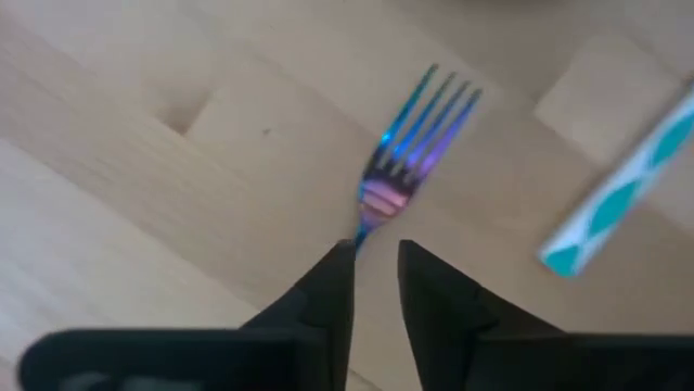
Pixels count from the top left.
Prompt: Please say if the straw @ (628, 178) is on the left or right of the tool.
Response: right

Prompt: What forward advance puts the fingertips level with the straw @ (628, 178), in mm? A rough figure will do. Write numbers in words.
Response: thirty-three millimetres

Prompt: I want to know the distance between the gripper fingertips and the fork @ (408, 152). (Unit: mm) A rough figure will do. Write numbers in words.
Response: forty-eight millimetres

